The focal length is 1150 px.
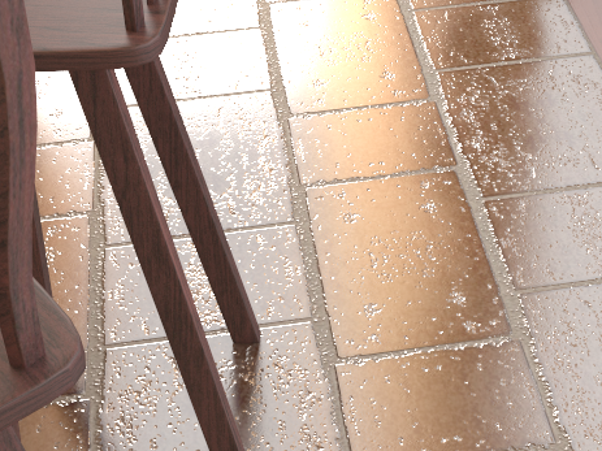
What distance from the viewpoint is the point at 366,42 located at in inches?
120

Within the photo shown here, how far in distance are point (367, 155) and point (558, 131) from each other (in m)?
0.45

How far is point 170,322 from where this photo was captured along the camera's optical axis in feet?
5.93

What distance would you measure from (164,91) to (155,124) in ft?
0.22

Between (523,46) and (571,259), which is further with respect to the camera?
(523,46)

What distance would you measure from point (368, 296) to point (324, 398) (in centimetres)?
28

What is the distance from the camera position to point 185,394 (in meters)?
2.14

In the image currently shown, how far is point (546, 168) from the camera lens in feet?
8.48

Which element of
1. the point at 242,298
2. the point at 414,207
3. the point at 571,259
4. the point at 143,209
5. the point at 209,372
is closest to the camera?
the point at 143,209

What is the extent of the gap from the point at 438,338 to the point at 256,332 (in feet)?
1.15

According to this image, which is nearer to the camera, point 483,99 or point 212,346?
point 212,346

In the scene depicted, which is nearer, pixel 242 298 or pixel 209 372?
pixel 209 372

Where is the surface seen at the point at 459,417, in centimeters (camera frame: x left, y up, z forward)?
(-29, -35, 205)

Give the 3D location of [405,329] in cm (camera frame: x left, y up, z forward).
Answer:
(-20, -20, 223)

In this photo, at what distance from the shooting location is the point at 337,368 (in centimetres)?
216

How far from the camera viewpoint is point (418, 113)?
2778 mm

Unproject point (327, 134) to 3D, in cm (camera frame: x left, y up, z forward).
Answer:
(-6, 21, 274)

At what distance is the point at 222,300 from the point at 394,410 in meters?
0.38

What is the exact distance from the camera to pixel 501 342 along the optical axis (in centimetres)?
218

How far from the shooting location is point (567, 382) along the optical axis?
2.09 m

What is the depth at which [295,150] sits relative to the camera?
270cm

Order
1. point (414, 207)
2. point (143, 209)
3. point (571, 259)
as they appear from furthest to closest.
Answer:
point (414, 207), point (571, 259), point (143, 209)

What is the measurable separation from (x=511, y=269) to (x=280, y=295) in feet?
1.56
